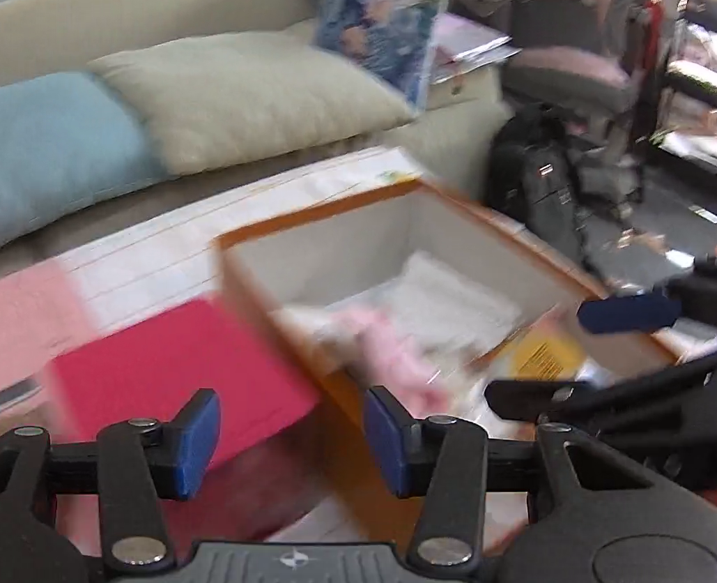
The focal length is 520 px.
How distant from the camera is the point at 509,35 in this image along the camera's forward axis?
2084mm

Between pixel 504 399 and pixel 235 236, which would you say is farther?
pixel 235 236

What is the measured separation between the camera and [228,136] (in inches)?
26.26

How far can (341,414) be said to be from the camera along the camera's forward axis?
273 mm

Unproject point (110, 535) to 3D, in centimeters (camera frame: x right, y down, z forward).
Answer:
(-3.3, 3.4, 5.9)

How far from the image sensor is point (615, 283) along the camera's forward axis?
1.29 meters

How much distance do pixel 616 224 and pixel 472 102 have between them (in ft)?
2.53

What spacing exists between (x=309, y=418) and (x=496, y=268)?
23.2 centimetres

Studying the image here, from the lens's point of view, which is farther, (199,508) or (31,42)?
(31,42)

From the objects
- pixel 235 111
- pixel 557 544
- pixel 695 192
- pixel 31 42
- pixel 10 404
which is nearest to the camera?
pixel 557 544

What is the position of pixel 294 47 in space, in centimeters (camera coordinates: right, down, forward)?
(-11.1, -45.6, 89.4)

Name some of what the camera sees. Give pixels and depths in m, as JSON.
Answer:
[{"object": "orange box", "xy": [472, 220], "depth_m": 0.448}, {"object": "pink cloth", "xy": [380, 339], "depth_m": 0.344}, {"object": "bench", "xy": [123, 256], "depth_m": 0.539}, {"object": "red box", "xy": [179, 368], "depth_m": 0.276}]

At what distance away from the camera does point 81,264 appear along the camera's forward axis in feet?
1.72

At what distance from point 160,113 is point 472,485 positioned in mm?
706

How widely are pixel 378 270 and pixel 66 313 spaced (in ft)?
1.05

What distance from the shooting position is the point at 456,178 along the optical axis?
1056mm

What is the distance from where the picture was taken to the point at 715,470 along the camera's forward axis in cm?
10.8

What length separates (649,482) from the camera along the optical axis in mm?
75
